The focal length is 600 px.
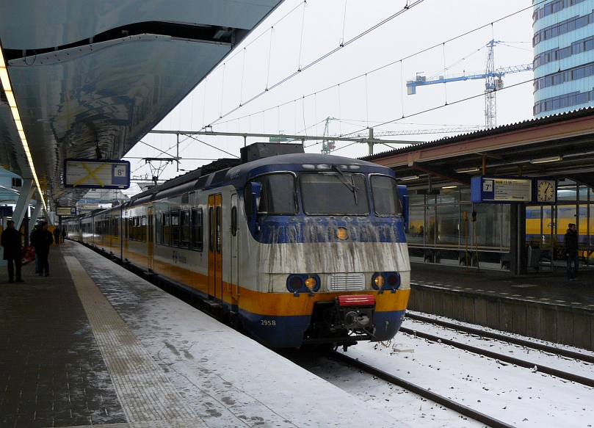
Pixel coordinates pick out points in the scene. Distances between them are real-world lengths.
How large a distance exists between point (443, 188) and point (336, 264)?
14.9 metres

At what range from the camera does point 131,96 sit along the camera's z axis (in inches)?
489

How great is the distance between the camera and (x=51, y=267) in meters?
22.5

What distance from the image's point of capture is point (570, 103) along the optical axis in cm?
6291

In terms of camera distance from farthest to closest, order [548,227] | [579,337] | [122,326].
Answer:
[548,227] → [579,337] → [122,326]

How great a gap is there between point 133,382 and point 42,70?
577cm

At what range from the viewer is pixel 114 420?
465 centimetres

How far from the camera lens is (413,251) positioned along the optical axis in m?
24.8

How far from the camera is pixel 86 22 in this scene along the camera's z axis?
25.2ft

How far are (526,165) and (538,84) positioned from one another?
5895 cm

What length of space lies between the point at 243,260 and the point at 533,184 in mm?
10610

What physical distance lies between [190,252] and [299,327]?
461cm

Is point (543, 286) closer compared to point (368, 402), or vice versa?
point (368, 402)

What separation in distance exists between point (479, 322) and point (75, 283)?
10.5 meters

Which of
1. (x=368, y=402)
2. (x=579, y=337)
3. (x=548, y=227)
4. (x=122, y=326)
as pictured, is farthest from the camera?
(x=548, y=227)

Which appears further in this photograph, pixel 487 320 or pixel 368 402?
pixel 487 320

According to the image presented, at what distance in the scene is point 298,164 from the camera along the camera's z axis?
8508 millimetres

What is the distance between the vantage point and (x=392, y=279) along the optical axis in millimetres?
8477

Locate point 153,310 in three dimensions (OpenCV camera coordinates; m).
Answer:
(-2.51, 1.70, 10.44)

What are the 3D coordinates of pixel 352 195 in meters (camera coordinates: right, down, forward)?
(0.81, -0.27, 8.66)

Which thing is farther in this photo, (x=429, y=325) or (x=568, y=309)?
(x=429, y=325)

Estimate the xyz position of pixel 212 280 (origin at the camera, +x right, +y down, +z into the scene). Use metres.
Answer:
(-1.49, 1.18, 10.52)

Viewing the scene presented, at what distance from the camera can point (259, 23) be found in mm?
8812
